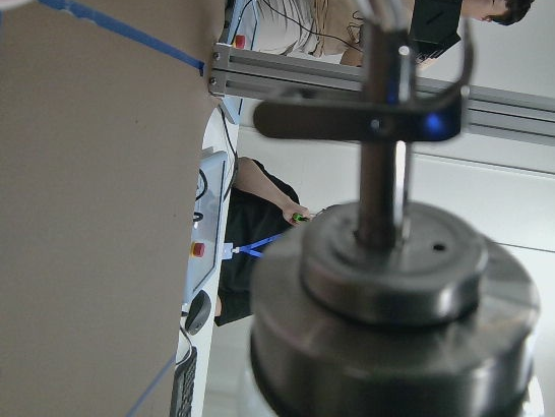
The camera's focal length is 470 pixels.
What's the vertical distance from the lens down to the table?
About 18.8cm
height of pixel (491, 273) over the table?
About 24.3cm
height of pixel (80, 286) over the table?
About 0.0cm
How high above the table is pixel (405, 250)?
About 21.2cm
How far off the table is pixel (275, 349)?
About 17.8cm
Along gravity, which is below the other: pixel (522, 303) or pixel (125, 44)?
Pixel (125, 44)
